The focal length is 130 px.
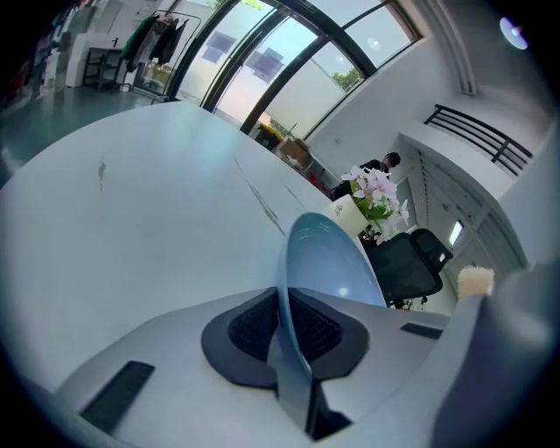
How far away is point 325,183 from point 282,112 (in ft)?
4.78

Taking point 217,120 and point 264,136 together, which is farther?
point 264,136

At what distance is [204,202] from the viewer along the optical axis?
0.408 ft

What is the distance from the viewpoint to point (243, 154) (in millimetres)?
245

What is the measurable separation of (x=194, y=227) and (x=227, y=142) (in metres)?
0.21

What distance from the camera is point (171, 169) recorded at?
115 millimetres

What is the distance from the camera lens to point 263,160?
293mm

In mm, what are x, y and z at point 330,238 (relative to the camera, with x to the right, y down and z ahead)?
(72, 22, 184)

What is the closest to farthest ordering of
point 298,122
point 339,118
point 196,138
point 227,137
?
point 196,138
point 227,137
point 339,118
point 298,122

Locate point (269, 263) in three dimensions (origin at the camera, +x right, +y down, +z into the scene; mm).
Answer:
(-11, 43, 135)

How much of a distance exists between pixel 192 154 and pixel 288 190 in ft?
0.63

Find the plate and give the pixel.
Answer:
[328,262]

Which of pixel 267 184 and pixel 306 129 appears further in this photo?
pixel 306 129

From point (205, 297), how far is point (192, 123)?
295mm

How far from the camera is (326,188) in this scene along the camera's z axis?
2.17 m

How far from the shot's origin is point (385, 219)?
299mm

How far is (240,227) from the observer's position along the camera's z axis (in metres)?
0.14

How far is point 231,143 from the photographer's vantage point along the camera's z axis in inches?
9.47
